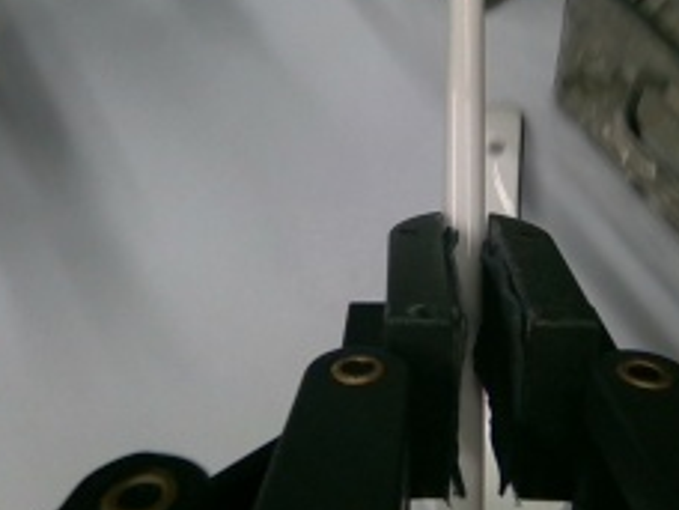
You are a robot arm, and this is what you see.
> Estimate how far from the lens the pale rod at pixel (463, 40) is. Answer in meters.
The camera is 0.134 meters from the pale rod at pixel (463, 40).
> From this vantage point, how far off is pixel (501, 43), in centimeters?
It's roughly 22.3 centimeters from the lens.
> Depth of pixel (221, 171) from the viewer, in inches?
Approximately 9.4 inches.
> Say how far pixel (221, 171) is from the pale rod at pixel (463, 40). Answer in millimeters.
About 125 millimeters.
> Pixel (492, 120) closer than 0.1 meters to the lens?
No.
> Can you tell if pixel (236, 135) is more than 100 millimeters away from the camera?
Yes.
